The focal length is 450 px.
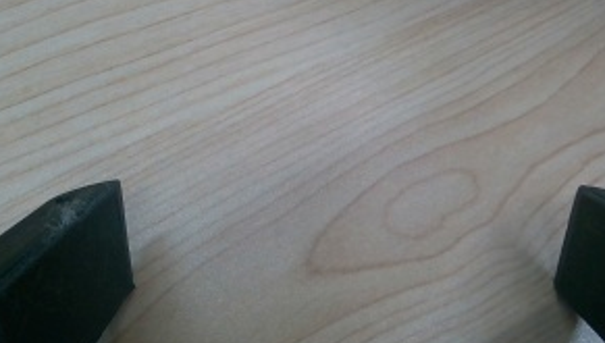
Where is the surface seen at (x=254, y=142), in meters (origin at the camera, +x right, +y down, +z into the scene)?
(-0.012, -0.007, 0.112)

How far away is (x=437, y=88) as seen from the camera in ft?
0.392

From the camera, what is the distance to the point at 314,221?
0.103m

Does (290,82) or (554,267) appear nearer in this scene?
(554,267)

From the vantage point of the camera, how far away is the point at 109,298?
0.079 metres

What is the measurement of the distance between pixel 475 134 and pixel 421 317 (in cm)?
4.8

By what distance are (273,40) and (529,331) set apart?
9.5 cm

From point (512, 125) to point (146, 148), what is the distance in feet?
0.301

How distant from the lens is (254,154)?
0.110 meters

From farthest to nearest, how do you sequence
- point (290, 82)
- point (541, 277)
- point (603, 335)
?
point (290, 82) → point (541, 277) → point (603, 335)

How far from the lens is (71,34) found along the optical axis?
0.127 meters

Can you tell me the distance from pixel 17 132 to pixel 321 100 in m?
0.077

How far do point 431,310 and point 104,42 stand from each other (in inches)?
4.32

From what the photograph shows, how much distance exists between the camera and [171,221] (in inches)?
4.04

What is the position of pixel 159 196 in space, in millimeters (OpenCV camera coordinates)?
(-34, 6, 105)

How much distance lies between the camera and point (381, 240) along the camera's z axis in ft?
0.330

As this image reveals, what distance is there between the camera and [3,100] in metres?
0.117

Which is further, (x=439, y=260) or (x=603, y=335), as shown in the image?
(x=439, y=260)

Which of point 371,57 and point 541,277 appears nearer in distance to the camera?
point 541,277

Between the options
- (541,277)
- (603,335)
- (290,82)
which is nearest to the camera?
(603,335)

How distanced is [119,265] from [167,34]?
0.072m

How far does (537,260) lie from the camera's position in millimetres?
99

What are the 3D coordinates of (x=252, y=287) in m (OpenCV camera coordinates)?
(-0.011, 0.025, 0.096)
